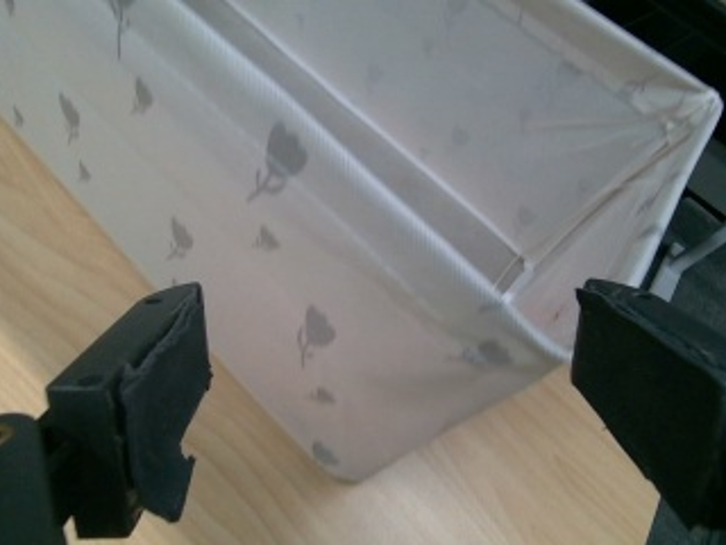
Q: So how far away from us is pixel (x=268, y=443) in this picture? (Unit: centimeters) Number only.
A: 29.3
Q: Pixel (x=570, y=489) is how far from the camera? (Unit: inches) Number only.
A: 13.6
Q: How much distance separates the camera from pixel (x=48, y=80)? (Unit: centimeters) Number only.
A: 26.2
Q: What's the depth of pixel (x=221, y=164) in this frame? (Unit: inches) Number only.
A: 7.8
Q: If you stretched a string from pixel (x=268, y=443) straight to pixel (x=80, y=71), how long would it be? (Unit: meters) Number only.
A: 0.223
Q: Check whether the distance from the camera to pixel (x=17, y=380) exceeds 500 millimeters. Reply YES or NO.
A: NO
